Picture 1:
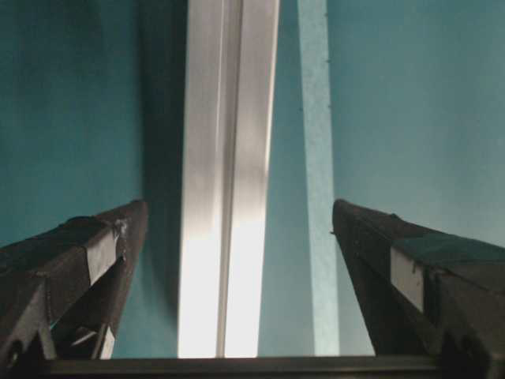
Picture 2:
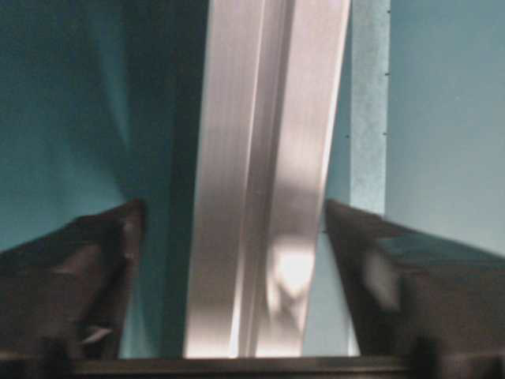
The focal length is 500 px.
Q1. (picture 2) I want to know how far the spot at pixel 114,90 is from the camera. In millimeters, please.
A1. Approximately 171 millimetres.

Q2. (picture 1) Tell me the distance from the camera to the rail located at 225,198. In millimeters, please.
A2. About 177 millimetres.

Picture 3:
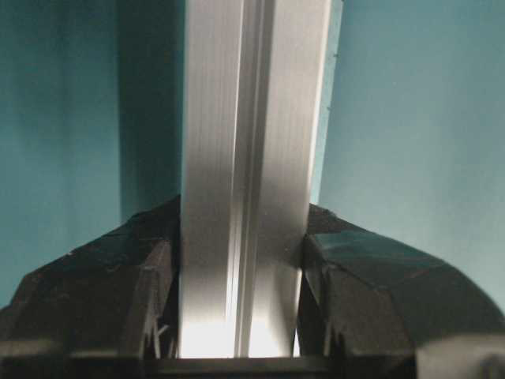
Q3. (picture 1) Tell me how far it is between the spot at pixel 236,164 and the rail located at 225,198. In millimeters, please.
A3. Estimated: 13 millimetres.

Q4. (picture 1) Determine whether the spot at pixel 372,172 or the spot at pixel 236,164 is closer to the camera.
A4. The closer one is the spot at pixel 236,164.

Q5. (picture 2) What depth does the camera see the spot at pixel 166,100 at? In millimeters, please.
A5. Somewhere near 172 millimetres.

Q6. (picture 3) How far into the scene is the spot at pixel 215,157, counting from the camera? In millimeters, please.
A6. Roughly 112 millimetres from the viewpoint.

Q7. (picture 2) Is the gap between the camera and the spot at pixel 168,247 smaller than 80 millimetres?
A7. no

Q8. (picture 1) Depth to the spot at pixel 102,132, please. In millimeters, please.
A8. Maybe 233 millimetres.

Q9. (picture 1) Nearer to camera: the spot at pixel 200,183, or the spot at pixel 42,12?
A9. That would be the spot at pixel 200,183.

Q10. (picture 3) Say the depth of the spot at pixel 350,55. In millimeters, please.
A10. It's 186 millimetres away.

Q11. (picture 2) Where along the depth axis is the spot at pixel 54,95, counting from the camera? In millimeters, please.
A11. Approximately 172 millimetres.

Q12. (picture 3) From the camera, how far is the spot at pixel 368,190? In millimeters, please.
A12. I'd estimate 206 millimetres.

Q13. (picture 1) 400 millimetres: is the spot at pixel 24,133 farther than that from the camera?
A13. no

